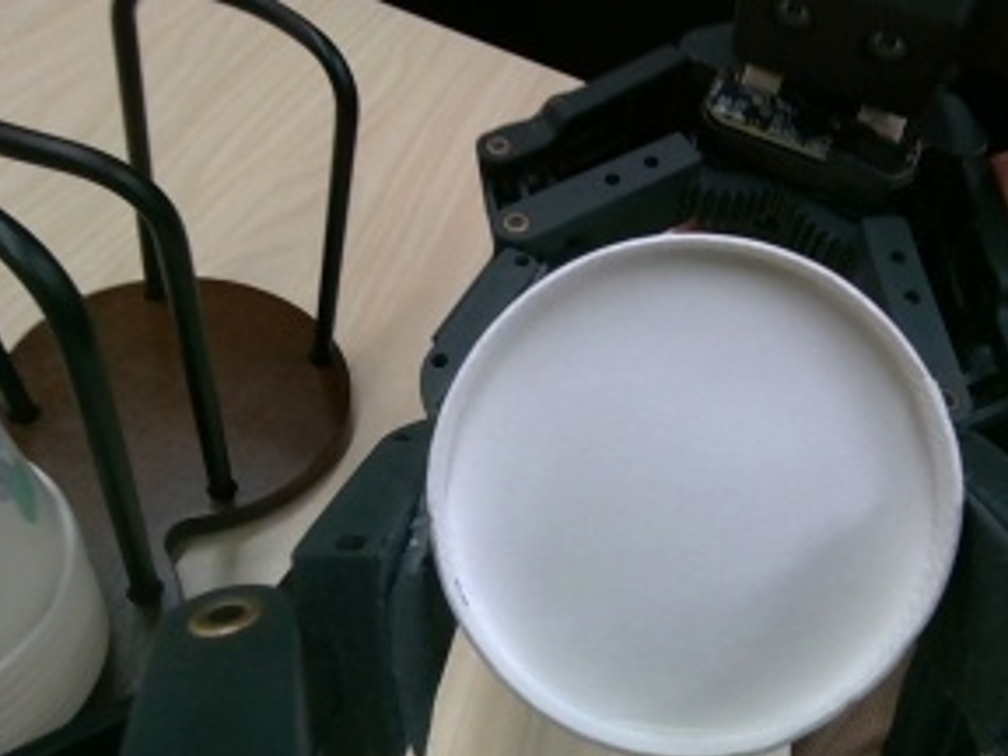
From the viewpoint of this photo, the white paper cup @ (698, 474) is 3.2 inches away.
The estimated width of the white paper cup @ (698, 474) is 2.2 inches.
